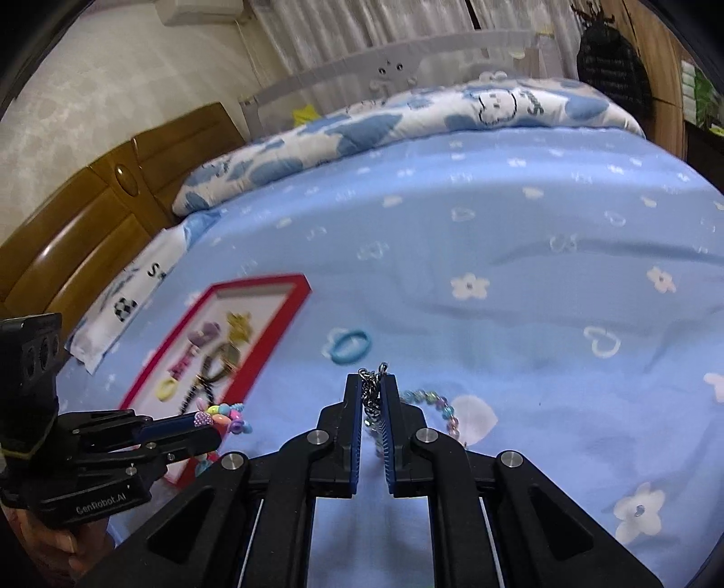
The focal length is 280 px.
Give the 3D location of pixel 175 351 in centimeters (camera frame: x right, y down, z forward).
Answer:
(-29.1, 6.3, 34.7)

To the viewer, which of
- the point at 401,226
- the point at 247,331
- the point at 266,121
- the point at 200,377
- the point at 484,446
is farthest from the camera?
the point at 266,121

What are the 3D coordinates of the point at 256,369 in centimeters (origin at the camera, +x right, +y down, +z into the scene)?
(-11.2, 6.0, 26.2)

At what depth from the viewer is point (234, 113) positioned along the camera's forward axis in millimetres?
1353

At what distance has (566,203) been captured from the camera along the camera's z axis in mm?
314

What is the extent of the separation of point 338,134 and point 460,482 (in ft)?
3.25

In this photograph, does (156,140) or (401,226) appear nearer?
(401,226)

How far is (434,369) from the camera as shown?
0.21 meters

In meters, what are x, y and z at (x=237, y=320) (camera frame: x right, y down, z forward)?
(-0.157, 0.013, 0.311)

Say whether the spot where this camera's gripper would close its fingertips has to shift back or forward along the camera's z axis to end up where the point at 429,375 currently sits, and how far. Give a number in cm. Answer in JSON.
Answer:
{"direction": "forward", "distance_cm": 8.2}

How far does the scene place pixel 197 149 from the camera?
1.08 meters

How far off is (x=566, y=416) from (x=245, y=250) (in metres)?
0.57

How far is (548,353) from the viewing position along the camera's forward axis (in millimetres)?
185

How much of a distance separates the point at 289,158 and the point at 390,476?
3.337ft

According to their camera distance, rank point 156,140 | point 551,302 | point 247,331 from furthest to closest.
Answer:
point 156,140
point 247,331
point 551,302

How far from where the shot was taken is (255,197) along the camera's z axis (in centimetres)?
81.6

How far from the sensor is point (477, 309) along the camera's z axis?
24.3 centimetres

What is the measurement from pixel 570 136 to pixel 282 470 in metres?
0.95

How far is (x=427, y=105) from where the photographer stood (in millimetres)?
733

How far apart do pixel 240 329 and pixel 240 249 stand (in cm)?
29.8

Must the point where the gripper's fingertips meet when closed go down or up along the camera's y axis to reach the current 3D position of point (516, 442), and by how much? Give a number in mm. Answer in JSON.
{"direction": "down", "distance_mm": 50}

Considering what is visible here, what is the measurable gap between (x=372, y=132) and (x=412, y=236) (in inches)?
24.87

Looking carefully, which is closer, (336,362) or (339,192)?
(336,362)

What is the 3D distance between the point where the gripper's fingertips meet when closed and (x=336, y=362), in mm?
124

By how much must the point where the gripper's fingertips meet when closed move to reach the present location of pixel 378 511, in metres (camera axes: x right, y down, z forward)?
(0.006, 0.091, 0.014)

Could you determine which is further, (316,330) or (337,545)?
(316,330)

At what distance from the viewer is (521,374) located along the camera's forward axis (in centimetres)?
18.2
